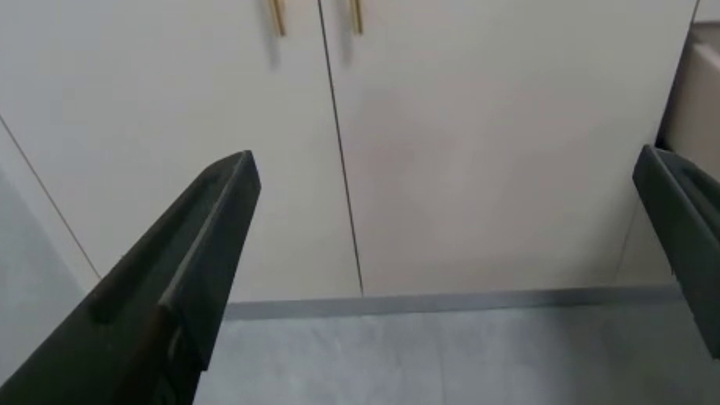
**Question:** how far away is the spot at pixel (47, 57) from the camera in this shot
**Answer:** From the lens, the spot at pixel (47, 57) is about 591 millimetres away.

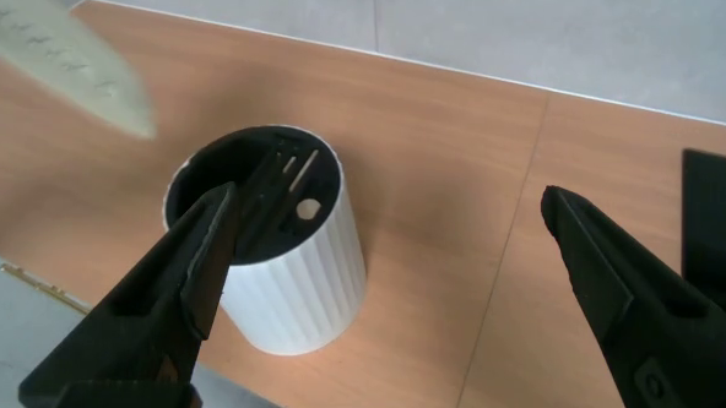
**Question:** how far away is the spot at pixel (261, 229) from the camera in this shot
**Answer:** From the lens, the spot at pixel (261, 229) is about 312 millimetres away.

